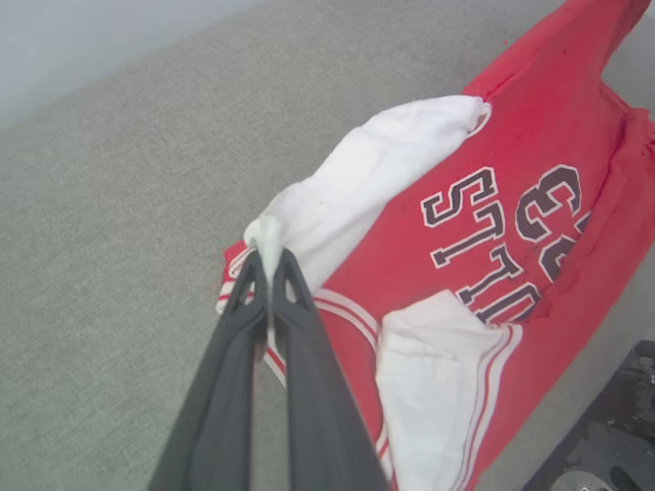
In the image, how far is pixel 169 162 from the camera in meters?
0.276

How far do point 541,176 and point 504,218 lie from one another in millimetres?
57

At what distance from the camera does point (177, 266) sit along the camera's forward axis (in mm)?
241

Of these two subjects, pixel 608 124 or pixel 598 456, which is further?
pixel 598 456

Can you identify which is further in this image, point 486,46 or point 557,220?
point 486,46

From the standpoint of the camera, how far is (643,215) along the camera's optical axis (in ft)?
1.010

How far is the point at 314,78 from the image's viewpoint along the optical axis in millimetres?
329

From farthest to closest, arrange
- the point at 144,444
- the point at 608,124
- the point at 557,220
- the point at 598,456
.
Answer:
the point at 598,456 → the point at 608,124 → the point at 557,220 → the point at 144,444

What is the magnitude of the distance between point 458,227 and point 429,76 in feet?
0.551

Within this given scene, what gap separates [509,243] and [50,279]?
14.07 inches

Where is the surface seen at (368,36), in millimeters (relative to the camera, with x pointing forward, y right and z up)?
(363, 45, 230)

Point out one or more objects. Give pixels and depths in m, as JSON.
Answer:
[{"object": "white sleeve", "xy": [370, 171], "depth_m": 0.155}]

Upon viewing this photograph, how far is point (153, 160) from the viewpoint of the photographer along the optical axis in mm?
276

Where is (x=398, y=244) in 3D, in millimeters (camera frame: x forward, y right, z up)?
(266, 54, 2)

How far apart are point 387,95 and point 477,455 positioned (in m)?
0.300

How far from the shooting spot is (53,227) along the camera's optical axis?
0.244m

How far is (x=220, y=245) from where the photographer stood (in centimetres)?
25.0

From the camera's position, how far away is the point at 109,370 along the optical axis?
0.689 feet
